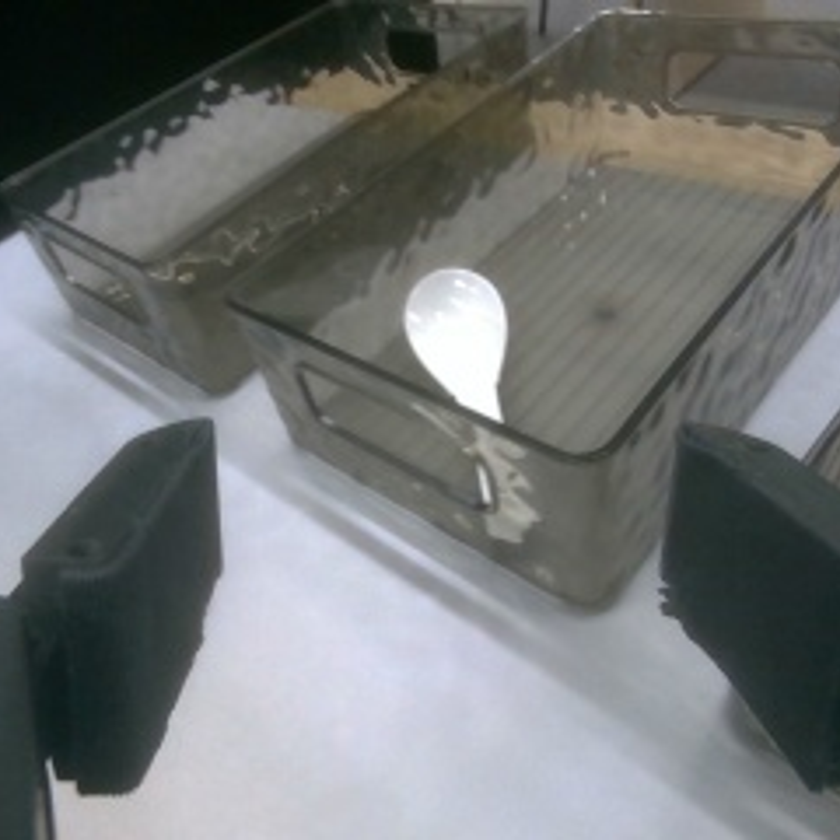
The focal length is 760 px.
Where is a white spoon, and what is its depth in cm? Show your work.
Position in the image: (453, 306)
Endpoints: (411, 344), (505, 344)
Span in pixels = 505 - 411 = 94 px
Actual span ≈ 3.9 cm
Depth = focal length · actual span / span in pixels = 760 · 3.9 / 94 = 31.5 cm
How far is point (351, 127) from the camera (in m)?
0.35
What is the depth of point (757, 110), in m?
0.36
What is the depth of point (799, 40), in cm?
32.9
